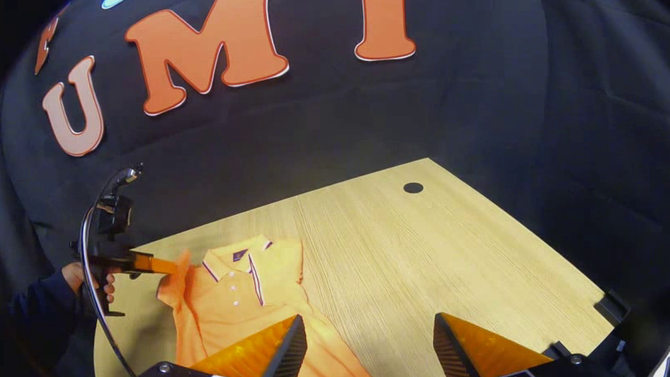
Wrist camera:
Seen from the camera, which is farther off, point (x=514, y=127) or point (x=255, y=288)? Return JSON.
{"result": "point (x=514, y=127)"}
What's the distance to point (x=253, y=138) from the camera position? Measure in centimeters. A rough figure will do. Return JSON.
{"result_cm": 59}
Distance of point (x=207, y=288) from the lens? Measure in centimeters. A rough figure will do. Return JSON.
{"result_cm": 45}
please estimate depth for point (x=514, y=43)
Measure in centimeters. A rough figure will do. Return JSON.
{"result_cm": 49}
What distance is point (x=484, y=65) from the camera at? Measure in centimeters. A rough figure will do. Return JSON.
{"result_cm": 56}
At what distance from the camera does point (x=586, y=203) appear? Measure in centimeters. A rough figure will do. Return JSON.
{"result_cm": 53}
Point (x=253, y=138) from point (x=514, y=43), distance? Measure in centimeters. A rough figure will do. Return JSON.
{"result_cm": 75}
